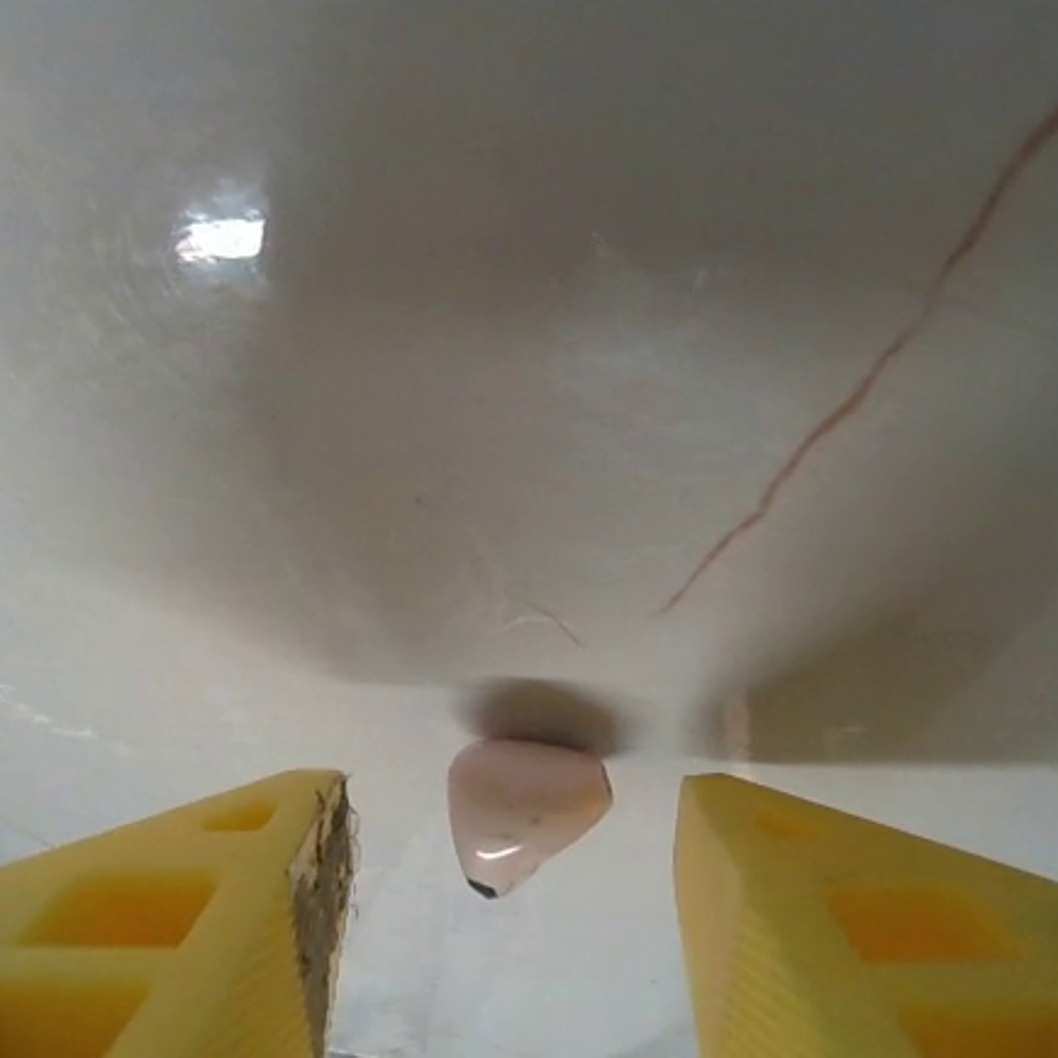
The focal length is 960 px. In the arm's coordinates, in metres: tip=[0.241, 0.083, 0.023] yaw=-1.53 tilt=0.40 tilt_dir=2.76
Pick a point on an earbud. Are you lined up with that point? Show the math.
Earbud: at (522, 795)
Going straight down, the gripper lands at: (513, 816)
Error right in the picture ≈ 0.001 m
Error up in the picture ≈ 0.005 m
Picture right, in the arm's axes = (cos(yaw), sin(yaw)) = (cos(-1.53), sin(-1.53)) = (0.041, -0.999)
Picture up, in the arm's axes = (-sin(yaw), cos(yaw)) = (0.999, 0.041)
Move = error right · picture right + error up · picture up = 0.001 · (0.041, -0.999) + 0.005 · (0.999, 0.041) = (0.005, -0.001) m
Goal = tip + move = (0.241, 0.083) + (0.005, -0.001) = (0.246, 0.082) m
Length of the move = √(0.005² + (-0.001)²) = 0.005 m
Lined up (within 0.02 m)? 0.005 < 0.02, so yes
